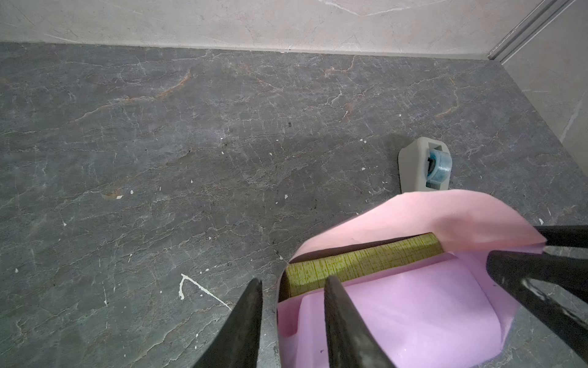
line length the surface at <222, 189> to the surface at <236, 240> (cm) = 7
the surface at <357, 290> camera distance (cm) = 13
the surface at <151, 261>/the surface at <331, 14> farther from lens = surface at <331, 14>
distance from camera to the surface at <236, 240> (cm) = 26
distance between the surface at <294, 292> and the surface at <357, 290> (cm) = 4
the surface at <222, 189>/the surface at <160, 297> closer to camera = surface at <160, 297>
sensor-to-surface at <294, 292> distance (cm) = 14
